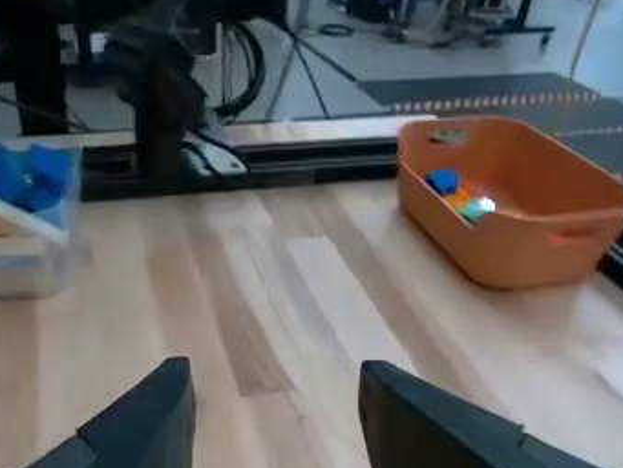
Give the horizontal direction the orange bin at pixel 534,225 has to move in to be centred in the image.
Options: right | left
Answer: left
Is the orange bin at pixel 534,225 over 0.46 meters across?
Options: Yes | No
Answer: No
